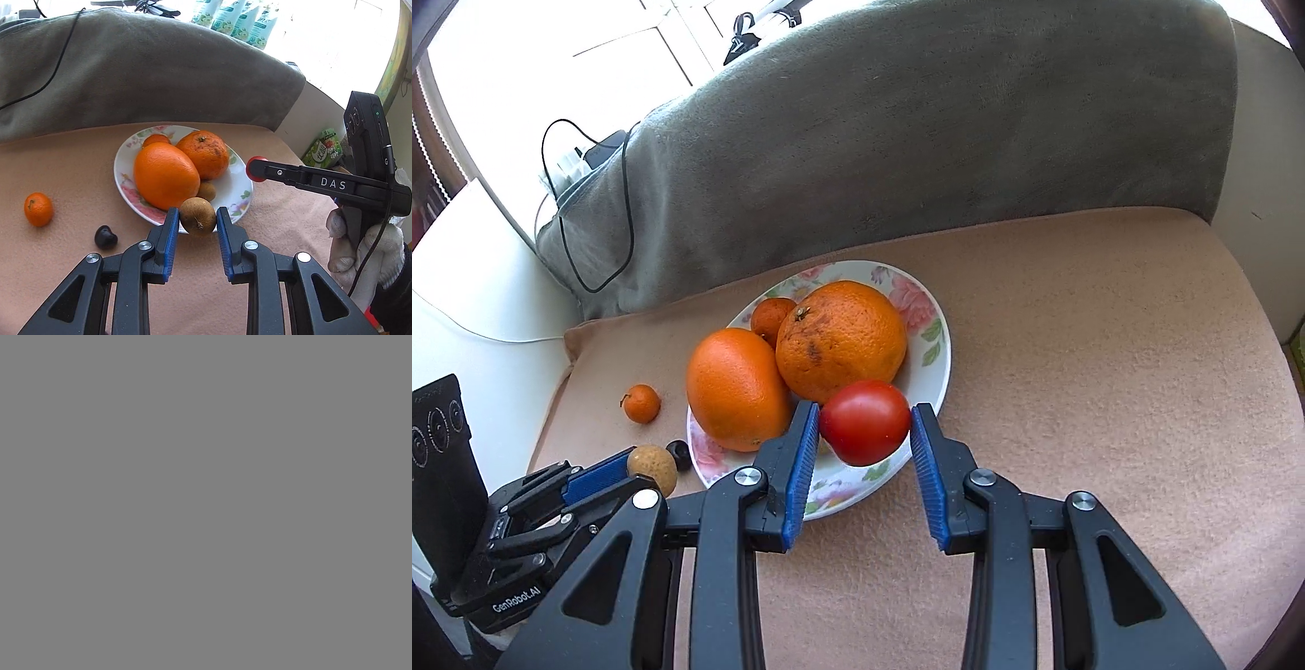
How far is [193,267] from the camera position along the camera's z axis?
0.522 ft

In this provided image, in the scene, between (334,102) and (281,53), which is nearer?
(334,102)

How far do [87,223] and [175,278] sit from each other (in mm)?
108

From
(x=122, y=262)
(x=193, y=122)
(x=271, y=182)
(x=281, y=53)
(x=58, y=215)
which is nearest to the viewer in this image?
(x=122, y=262)

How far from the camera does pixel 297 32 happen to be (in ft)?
3.32

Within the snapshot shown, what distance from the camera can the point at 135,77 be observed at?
20.2 cm

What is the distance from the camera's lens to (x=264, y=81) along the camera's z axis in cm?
31.9

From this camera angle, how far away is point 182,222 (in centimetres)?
11.8

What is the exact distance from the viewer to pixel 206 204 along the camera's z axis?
11.9 centimetres

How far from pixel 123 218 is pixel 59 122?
171 millimetres

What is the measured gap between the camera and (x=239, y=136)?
0.36m

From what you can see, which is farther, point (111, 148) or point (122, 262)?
point (111, 148)

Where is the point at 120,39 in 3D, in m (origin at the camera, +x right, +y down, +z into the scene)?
(-0.102, -0.158, 0.154)

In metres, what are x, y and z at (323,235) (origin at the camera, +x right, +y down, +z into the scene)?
(0.208, 0.118, 0.240)

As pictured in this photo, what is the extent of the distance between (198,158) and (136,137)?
9.7 centimetres

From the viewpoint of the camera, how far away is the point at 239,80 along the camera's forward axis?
0.29 metres

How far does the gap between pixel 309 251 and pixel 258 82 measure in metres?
0.32

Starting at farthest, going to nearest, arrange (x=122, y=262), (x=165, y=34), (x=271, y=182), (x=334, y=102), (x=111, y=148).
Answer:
(x=334, y=102) → (x=271, y=182) → (x=111, y=148) → (x=165, y=34) → (x=122, y=262)

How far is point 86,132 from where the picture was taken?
0.725 ft

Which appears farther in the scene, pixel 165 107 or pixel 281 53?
pixel 281 53

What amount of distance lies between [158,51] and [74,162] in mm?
187

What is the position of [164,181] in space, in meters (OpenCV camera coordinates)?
(-0.038, 0.013, 0.159)

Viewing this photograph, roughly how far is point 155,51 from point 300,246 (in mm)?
337
